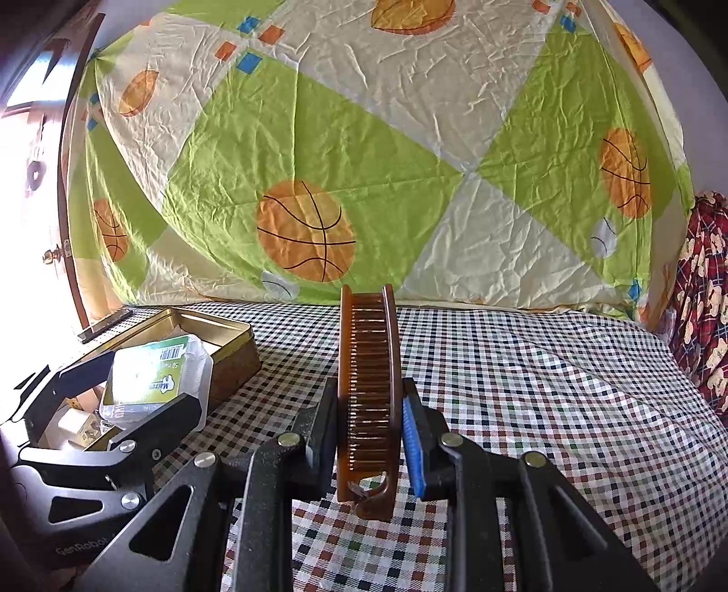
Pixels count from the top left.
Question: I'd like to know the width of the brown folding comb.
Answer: 2.4 cm

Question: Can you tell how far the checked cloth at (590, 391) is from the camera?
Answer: 21.9 cm

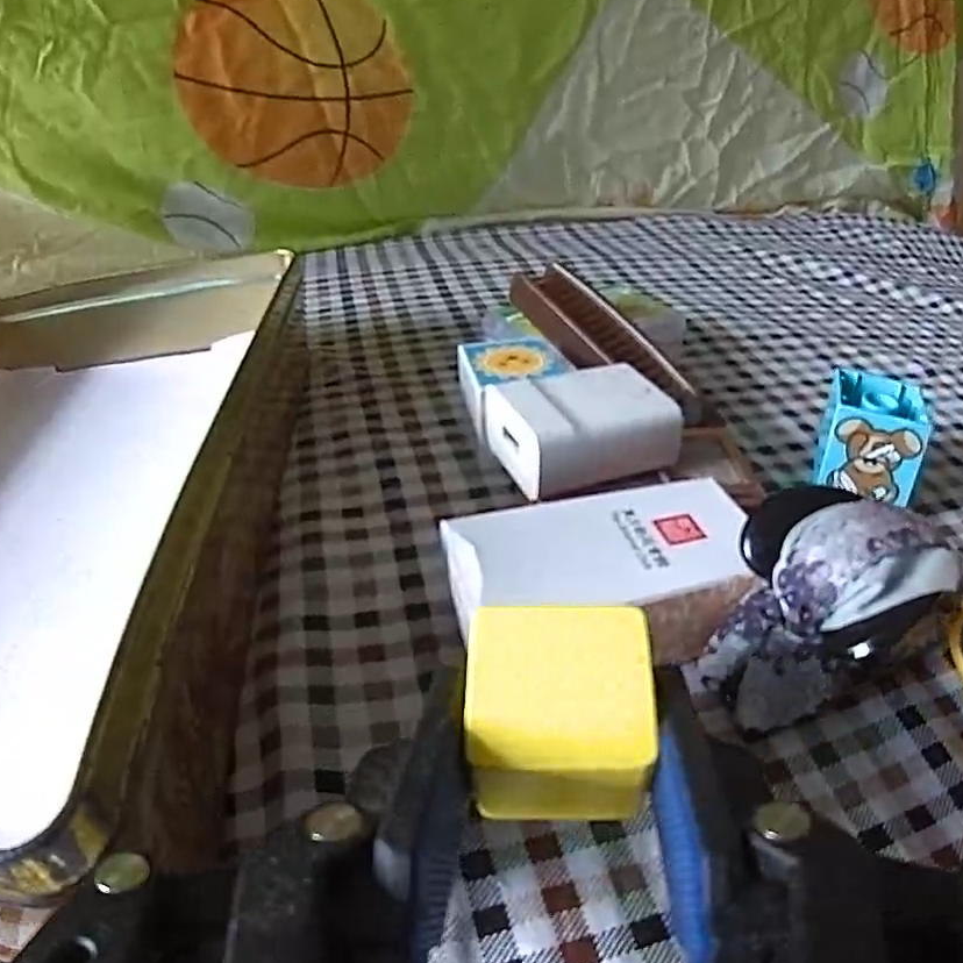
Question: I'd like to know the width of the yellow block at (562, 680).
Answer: 2.8 cm

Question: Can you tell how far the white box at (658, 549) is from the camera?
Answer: 16.8 cm

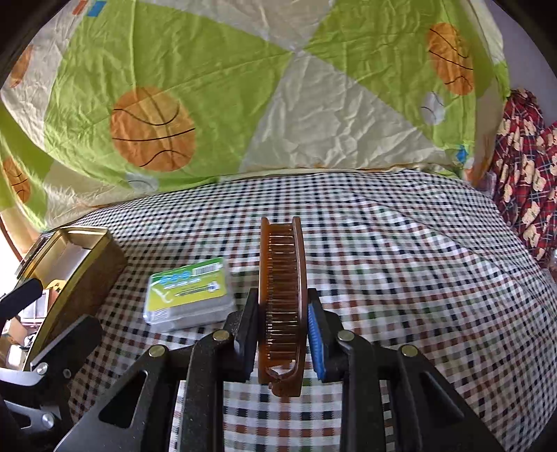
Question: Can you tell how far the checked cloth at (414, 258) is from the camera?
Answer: 18.9 cm

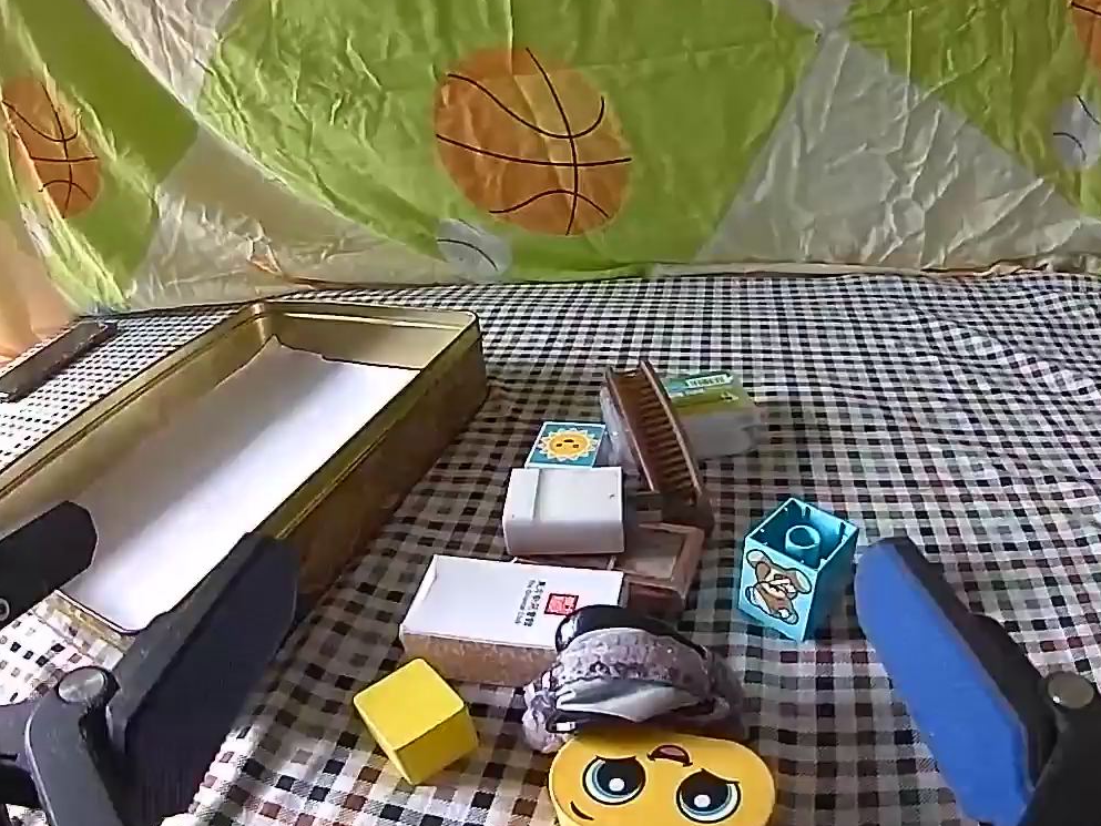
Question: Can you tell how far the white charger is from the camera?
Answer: 25.9 cm

